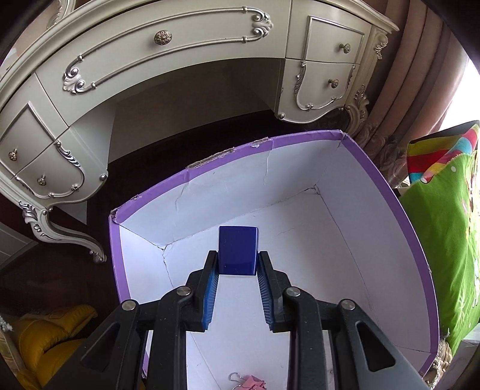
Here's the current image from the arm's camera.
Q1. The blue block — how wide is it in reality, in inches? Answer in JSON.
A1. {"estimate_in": 0.9}

